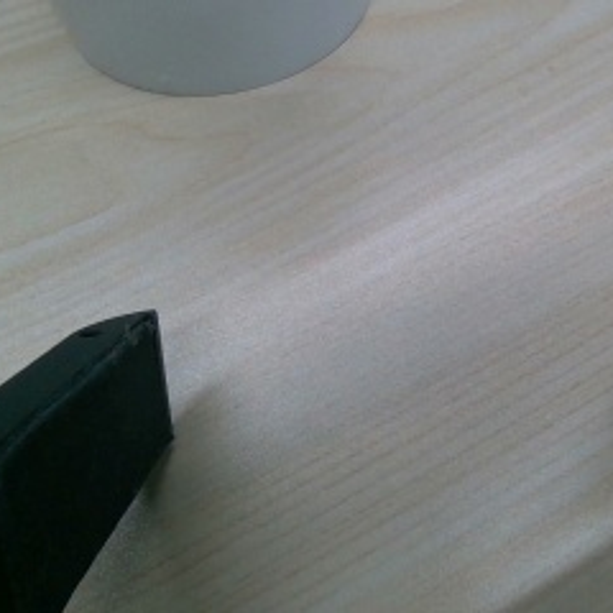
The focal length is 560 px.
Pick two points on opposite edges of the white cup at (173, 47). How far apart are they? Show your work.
Actual size ≈ 6.3 cm
Edge pixels: (77, 47), (335, 47)
Size in pixels = 335 - 77 = 258 px
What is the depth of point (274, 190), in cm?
12.2
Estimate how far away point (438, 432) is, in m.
0.098
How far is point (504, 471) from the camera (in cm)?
9.5
